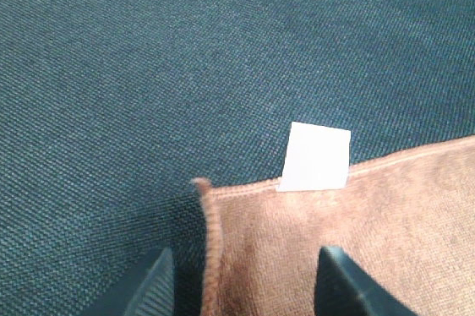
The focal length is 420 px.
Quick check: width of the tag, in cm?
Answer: 2.9 centimeters
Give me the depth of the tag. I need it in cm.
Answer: 18.5 centimeters
